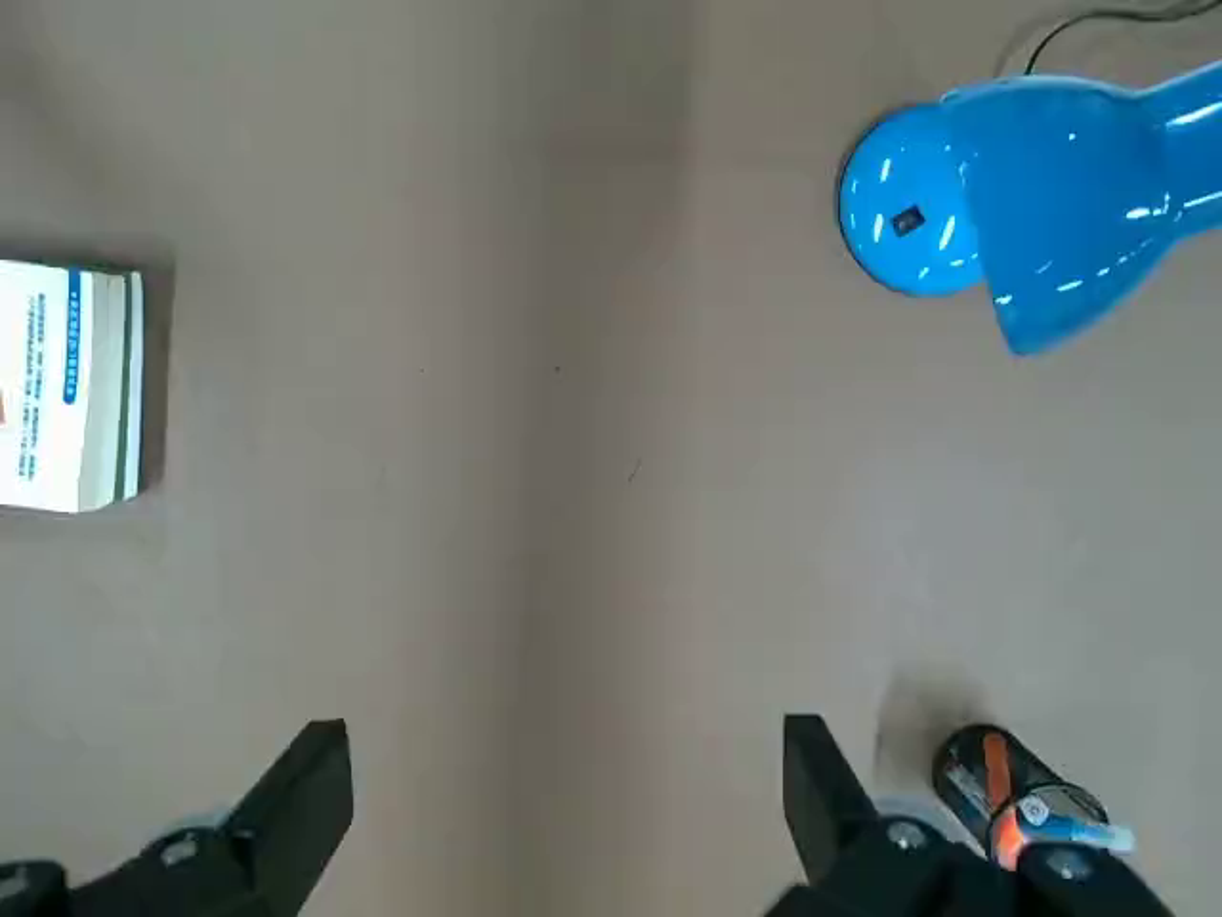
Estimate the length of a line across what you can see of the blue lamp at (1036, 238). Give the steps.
True span ≈ 9.6 cm
Edge pixels: (1026, 76), (1044, 349)
Apparent span = √((1044 - 1026)² + (349 - 76)²) = 274 px
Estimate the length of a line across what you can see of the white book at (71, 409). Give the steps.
True span ≈ 16.8 cm
Edge pixels: (71, 268), (71, 512)
Apparent span = 512 - 268 = 244 px
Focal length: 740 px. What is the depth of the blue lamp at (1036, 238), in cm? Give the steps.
Depth = focal length × true span / apparent span = 740 × 9.6 / 274 = 25.9 cm
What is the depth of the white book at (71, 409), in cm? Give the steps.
Depth = focal length × true span / apparent span = 740 × 16.8 / 244 = 51.0 cm
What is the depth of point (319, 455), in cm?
56.7
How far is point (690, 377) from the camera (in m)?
0.568
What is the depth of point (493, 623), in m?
0.587
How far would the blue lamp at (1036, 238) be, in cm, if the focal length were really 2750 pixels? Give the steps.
Depth = focal length × true span / apparent span = 2750 × 9.6 / 274 = 96.4 cm
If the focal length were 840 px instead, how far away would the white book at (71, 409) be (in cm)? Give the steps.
Depth = focal length × true span / apparent span = 840 × 16.8 / 244 = 57.8 cm
